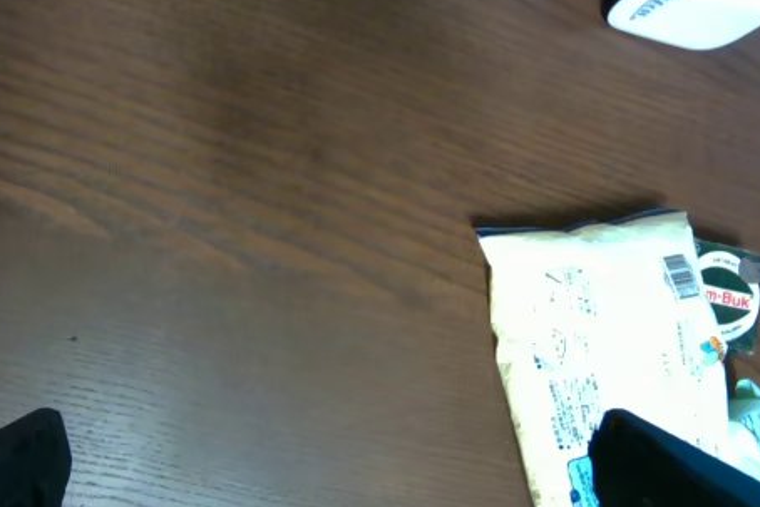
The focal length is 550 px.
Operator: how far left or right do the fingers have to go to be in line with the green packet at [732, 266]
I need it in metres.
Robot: Right: 0.251 metres
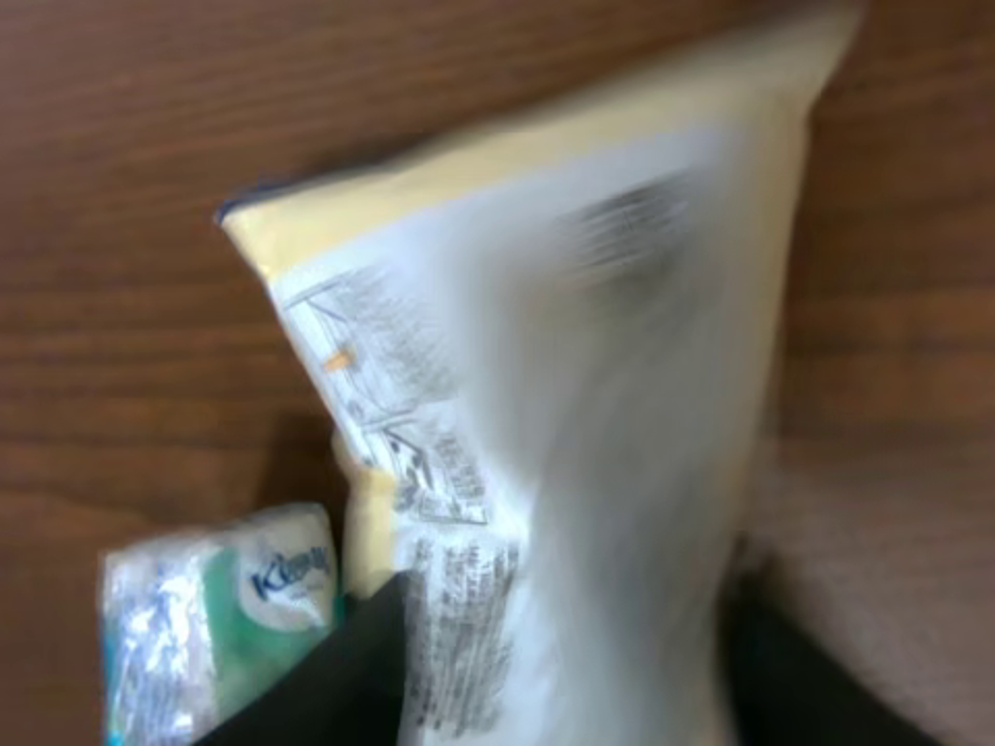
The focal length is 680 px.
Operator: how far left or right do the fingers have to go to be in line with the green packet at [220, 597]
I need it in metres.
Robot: Left: 0.069 metres
